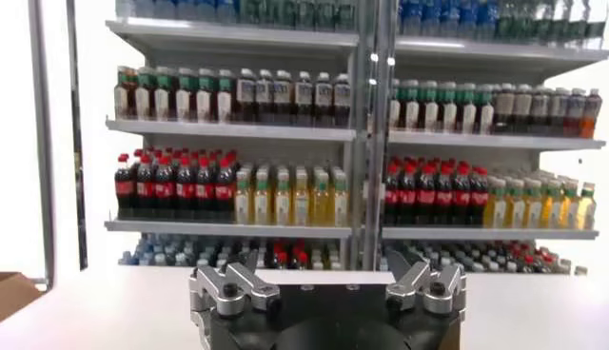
- Tell me the distance between the surface at (575, 298) and the bottle shelves at (324, 133). Use meters. Roughly is fine.
- roughly 0.79 meters
- hey which is further back, the surface at (300, 254) or the surface at (549, 307)
- the surface at (300, 254)
- Which has the larger depth value, the surface at (69, 292) or the bottle shelves at (324, 133)?
- the bottle shelves at (324, 133)
- Range to the surface at (395, 105) in meters? Roughly is fine.
- roughly 1.15 meters
- Find the distance between the surface at (46, 157) and the camera. Use meters. Roughly is fine.
- roughly 1.68 meters
- What is the distance between the camera and the surface at (406, 132) in meters? Roughly is fine.
- roughly 1.14 meters
- What's the depth to the surface at (575, 298) in meters? Roughly is fine.
- roughly 0.56 meters
